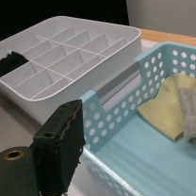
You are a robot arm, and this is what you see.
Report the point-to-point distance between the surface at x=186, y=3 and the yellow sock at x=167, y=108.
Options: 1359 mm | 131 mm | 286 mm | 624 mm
1359 mm
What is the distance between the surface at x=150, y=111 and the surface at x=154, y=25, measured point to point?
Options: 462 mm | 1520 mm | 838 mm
1520 mm
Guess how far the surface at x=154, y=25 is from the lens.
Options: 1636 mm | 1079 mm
1636 mm
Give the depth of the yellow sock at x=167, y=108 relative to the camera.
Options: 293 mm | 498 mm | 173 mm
293 mm
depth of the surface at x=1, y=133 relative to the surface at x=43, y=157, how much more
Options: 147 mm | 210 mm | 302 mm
302 mm
